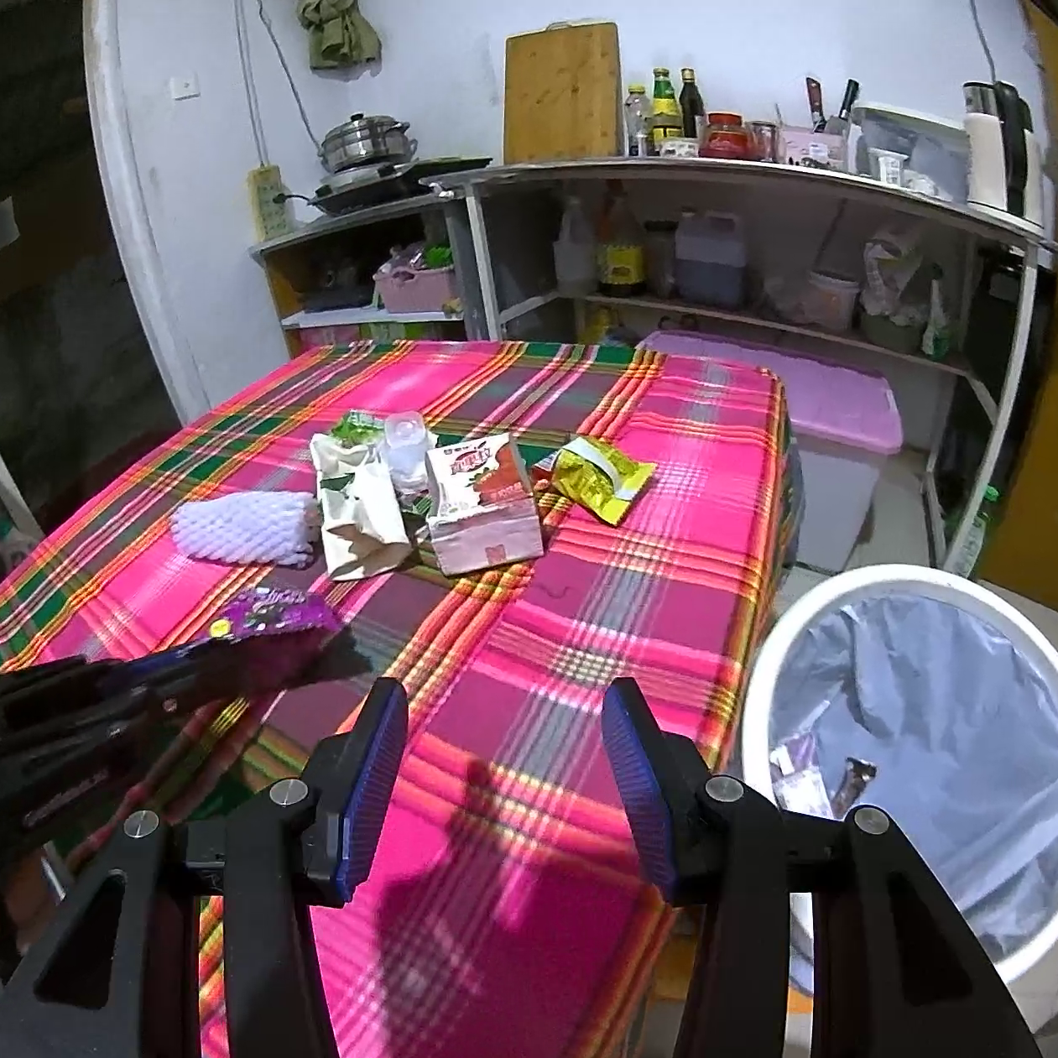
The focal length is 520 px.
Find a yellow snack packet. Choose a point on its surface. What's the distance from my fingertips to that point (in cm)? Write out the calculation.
Where the fingertips would meet: pixel (505, 706), depth ≈ 12.9 cm
Yellow snack packet: pixel (590, 471), depth ≈ 26.8 cm
Forward = object depth - fingertip depth = 26.8 - 12.9 = 13.9 cm
Right of the fingertips ≈ 4.6 cm
Down from the fingertips ≈ -8.6 cm
Straight-line distance = √(forward² + right² + down²) = √(13.9² + 4.6² + (-8.6)²) = 17.0 cm
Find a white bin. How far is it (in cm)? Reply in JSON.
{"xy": [874, 581], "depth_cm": 24.0}
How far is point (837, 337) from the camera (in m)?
0.815
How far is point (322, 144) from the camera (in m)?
1.099
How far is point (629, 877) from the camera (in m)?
0.137
